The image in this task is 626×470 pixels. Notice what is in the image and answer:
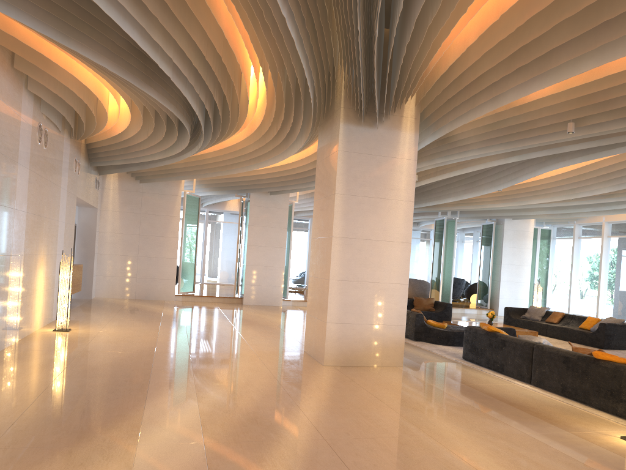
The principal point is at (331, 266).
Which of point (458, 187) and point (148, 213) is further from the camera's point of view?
point (148, 213)

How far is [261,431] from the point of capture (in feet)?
15.4

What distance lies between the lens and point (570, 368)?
21.9 feet

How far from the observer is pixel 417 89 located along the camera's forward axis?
25.1 feet

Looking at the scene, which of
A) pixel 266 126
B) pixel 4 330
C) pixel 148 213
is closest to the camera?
pixel 4 330

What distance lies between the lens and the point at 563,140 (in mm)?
7968

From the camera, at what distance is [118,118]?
10527mm

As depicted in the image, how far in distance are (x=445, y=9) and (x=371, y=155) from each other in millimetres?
3009

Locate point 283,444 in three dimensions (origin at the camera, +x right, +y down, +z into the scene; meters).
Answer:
(-0.39, 1.44, 4.40)

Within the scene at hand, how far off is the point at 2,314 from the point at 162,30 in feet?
14.7

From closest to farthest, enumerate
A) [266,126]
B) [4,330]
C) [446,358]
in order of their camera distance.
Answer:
1. [4,330]
2. [446,358]
3. [266,126]

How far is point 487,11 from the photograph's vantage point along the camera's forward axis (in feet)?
17.7

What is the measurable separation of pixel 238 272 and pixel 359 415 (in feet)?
43.5

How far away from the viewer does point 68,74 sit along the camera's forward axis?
804 cm

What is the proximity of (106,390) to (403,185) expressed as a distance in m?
4.92

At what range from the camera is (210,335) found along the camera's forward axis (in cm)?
1006

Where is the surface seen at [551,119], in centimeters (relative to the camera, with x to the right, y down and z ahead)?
(312, -208, 768)

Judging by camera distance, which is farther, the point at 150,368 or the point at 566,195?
the point at 566,195

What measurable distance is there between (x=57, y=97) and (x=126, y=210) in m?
7.85

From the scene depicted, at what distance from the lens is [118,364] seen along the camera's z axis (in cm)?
702

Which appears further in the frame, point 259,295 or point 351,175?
point 259,295

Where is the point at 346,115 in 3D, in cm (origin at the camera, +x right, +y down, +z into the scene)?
(21, -218, 786)

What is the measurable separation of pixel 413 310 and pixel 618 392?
228 inches
